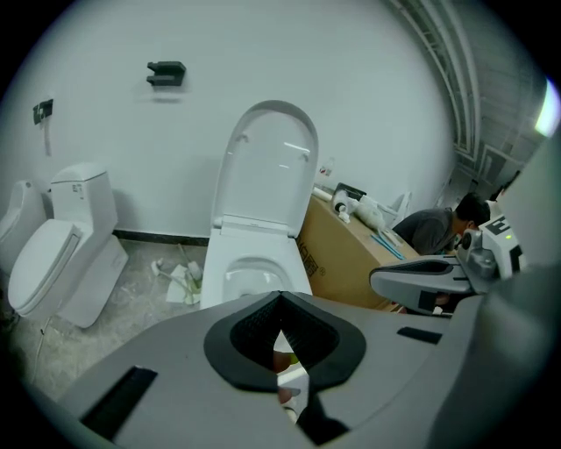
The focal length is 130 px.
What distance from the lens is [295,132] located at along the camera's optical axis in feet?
1.51

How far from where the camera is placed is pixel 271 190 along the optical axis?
53.9 centimetres

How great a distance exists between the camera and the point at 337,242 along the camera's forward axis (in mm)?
451

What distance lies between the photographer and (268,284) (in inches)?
23.02

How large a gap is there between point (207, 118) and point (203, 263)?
871mm

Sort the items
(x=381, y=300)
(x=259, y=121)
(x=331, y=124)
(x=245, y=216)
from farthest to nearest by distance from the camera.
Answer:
(x=331, y=124), (x=245, y=216), (x=259, y=121), (x=381, y=300)

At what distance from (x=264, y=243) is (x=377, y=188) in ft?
4.13

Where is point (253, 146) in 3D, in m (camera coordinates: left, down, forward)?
(0.097, -0.296, 0.446)

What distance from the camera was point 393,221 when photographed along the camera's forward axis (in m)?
1.05

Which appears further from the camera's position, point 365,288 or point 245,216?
point 245,216

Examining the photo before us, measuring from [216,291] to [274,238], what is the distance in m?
0.32

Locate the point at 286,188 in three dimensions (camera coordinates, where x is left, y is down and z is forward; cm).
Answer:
(-2.7, -16.1, 54.9)

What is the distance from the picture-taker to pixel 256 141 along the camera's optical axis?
0.44 metres

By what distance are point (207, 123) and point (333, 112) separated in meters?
0.71

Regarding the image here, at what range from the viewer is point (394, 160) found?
966mm

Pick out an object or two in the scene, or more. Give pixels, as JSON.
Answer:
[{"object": "black bracket", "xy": [167, 73]}]

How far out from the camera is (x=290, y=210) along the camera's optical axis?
600mm

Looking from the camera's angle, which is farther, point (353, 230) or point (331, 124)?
point (331, 124)
